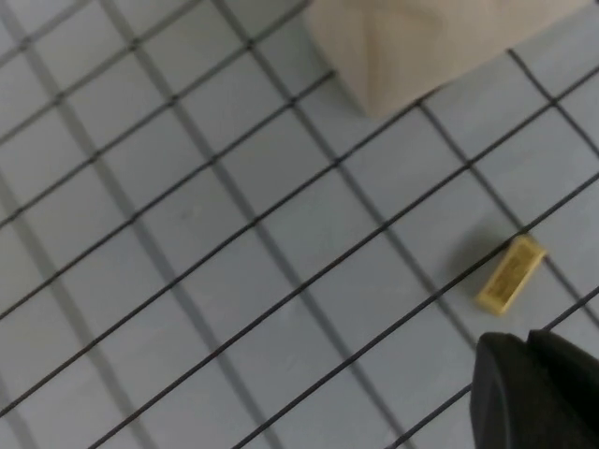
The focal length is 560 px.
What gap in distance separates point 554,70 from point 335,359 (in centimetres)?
18.4

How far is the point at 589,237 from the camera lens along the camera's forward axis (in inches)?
10.79

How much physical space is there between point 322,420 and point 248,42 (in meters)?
0.208

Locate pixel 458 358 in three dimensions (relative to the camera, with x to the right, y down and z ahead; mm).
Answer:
(78, 61, 272)

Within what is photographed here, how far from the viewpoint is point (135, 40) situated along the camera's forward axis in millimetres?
332

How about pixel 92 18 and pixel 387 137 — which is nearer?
pixel 387 137

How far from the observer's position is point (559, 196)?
0.280 metres

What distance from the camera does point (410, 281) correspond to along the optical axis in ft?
0.926

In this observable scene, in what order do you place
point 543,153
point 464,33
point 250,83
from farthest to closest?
point 250,83 > point 543,153 > point 464,33

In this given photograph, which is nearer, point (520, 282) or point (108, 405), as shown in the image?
point (520, 282)

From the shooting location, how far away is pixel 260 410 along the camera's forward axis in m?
0.280

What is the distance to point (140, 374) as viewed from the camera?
29.2 cm

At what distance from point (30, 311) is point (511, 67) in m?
0.285

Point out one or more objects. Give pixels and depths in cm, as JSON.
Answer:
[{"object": "pencil case", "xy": [412, 47], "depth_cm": 25.3}, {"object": "eraser", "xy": [510, 273], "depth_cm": 25.8}]

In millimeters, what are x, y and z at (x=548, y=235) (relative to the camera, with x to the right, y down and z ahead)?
(123, 2, 277)

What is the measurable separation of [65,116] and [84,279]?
0.317ft

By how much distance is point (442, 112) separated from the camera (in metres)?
0.297

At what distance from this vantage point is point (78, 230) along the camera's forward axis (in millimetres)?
312
